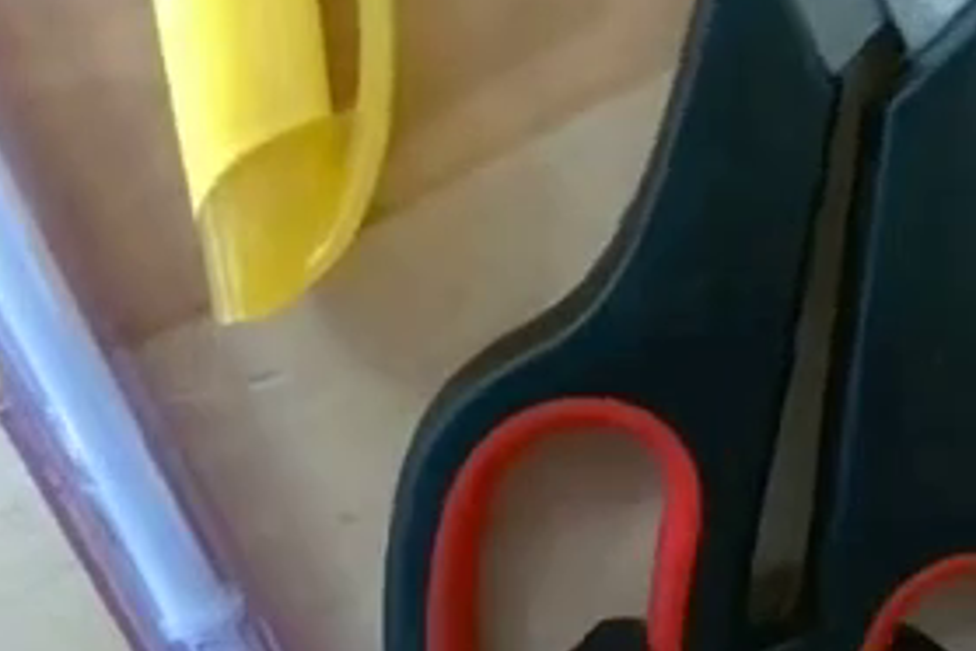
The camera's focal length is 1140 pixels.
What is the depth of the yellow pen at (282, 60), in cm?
7.4
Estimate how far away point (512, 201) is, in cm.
7.9
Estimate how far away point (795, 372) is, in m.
0.08
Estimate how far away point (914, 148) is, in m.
0.07
